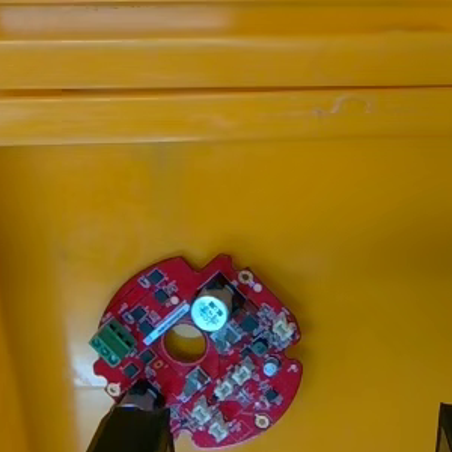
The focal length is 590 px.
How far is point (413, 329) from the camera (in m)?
0.271
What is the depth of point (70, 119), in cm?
17.2
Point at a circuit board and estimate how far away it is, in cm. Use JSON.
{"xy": [243, 377], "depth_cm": 26.0}
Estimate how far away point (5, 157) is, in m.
0.242
